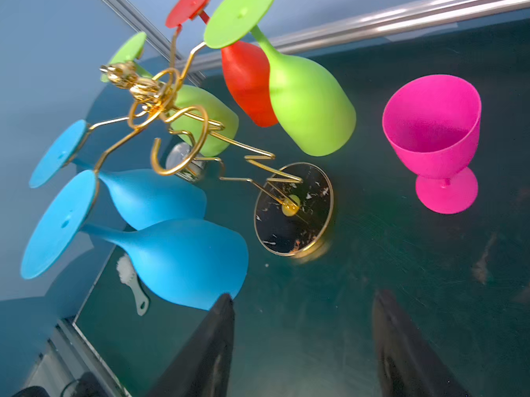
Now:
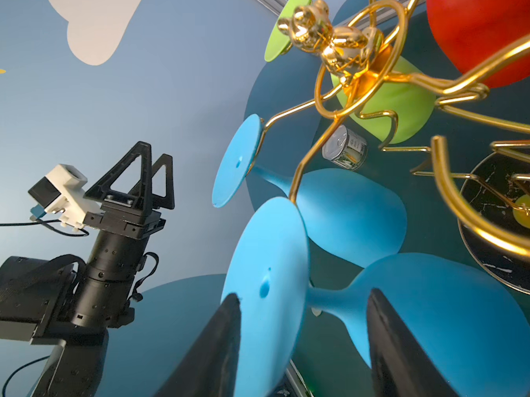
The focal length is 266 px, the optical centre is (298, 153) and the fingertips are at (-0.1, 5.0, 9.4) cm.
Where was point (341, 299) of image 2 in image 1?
[127, 235]
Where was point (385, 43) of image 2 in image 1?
[170, 93]
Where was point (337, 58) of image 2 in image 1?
[141, 95]
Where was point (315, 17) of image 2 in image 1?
[123, 71]
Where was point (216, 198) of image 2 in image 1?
[33, 181]
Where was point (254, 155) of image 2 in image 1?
[76, 149]
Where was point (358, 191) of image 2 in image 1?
[170, 185]
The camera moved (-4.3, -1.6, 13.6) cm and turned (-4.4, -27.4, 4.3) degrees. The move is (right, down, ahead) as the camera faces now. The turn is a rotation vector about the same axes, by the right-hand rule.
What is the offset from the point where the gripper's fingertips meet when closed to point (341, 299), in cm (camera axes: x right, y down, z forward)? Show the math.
Match in image 1: (127, 235)
Lens distortion: small
Without the rotation = (127, 235) rotated by (4.4, 27.4, -4.3) degrees = (279, 208)
Disparity in y = 208 - 299 = -91 px
Pixels from centre = 208 - 153 = 55 px
Depth = (focal length × move down - pixels from centre × move ahead) / disparity = (266 × (-1.6) - 55 × 13.6) / (-91) = (-425.6 - 748) / (-91) = -1173.6 / (-91) = 12.9 cm
Right of the camera ≈ 2.1 cm
Down from the camera ≈ 6.7 cm
From the fingertips = (right, down, depth) - fingertips = (2.1, 6.7, 12.9) - (-0.1, 5.0, 9.4) = (2.2, 1.7, 3.5) cm
Is that point where the fingertips would close? no
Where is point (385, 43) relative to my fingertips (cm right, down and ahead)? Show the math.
Match in image 1: (170, 93)
Lens distortion: small
Without the rotation = (170, 93) rotated by (4.4, 27.4, -4.3) degrees = (300, 83)
Disparity in x = 300 - 385 = -85 px
Pixels from centre = 300 - 298 = 2 px
Depth = (focal length × move right - pixels from centre × move ahead) / disparity = (266 × (-4.3) - 2 × 13.6) / (-85) = (-1143.8 - 27.2) / (-85) = -1171 / (-85) = 13.8 cm
Right of the camera ≈ 4.5 cm
Down from the camera ≈ -5.3 cm
From the fingertips = (right, down, depth) - fingertips = (4.5, -5.3, 13.8) - (-0.1, 5.0, 9.4) = (4.6, -10.3, 4.4) cm
Is that point where the fingertips would close? no
